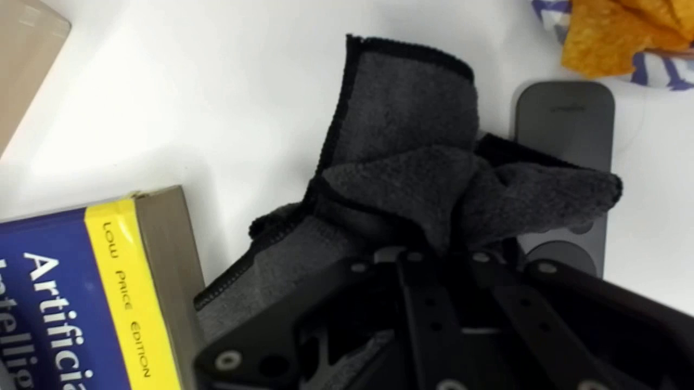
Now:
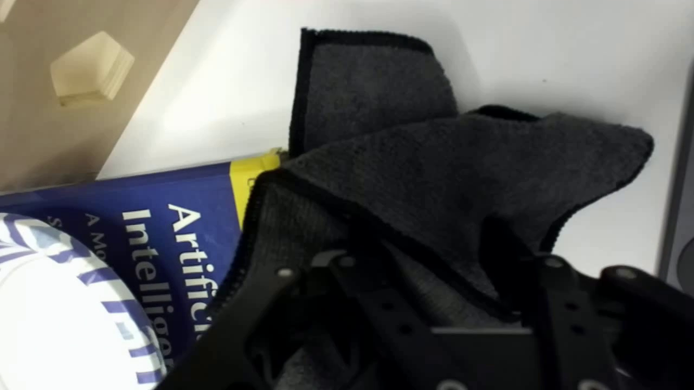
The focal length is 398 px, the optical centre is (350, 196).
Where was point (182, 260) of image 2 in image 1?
[42, 308]
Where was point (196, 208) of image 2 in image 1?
[53, 255]
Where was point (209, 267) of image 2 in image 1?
[71, 314]
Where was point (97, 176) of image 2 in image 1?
out of view
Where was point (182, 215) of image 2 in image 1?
[39, 263]
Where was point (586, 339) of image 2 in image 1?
on the gripper
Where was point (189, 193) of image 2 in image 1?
[45, 240]
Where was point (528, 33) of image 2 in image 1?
hidden
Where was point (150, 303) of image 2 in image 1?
[12, 356]
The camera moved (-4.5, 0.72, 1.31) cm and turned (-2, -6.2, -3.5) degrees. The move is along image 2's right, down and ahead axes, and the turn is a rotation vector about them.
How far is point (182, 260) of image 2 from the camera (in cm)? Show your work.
Match in image 1: (42, 308)
Lens distortion: small
Without the rotation = (42, 308) rotated by (2, 6.2, 3.5) degrees = (103, 269)
Disparity in x = 103 − 182 = -79 px
Pixels from centre = 103 − 350 = -247 px
Depth = (focal length × move right − pixels from centre × move ahead) / disparity = (398 × (-4.5) − (-247) × 1.31) / (-79) = (-1791 − (-323.57)) / (-79) = -1467.43 / (-79) = 18.6 cm
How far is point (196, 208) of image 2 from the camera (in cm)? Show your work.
Match in image 1: (53, 255)
Lens distortion: small
Without the rotation = (53, 255) rotated by (2, 6.2, 3.5) degrees = (114, 222)
Disparity in x = 114 − 196 = -82 px
Pixels from centre = 114 − 350 = -236 px
Depth = (focal length × move right − pixels from centre × move ahead) / disparity = (398 × (-4.5) − (-236) × 1.31) / (-82) = (-1791 − (-309.16)) / (-82) = -1481.84 / (-82) = 18.1 cm
